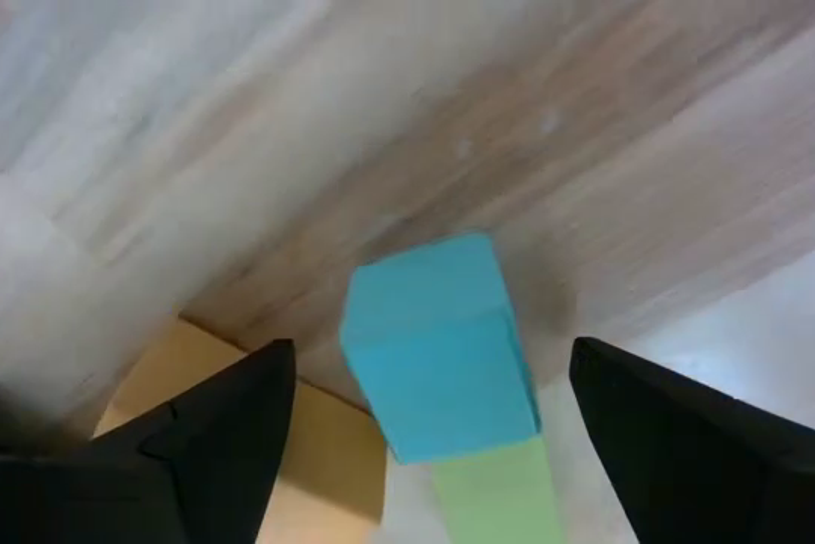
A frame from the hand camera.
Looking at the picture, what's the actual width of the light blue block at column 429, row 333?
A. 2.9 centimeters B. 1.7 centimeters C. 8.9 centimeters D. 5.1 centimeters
A
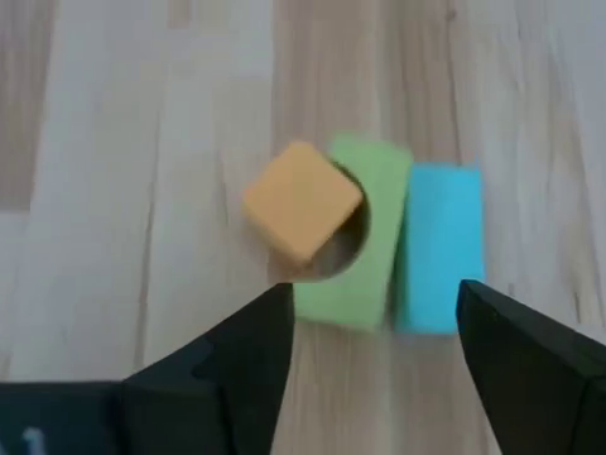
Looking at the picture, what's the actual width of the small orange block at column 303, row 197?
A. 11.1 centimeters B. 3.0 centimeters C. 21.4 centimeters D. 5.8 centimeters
B
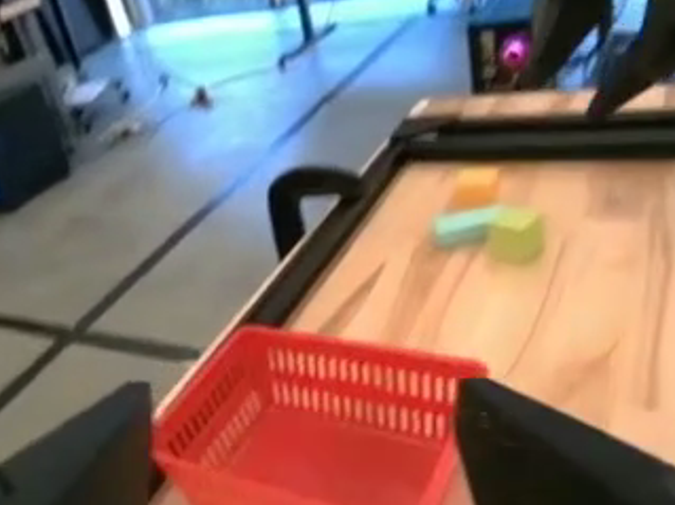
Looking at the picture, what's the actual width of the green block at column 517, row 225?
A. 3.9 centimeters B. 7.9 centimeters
A
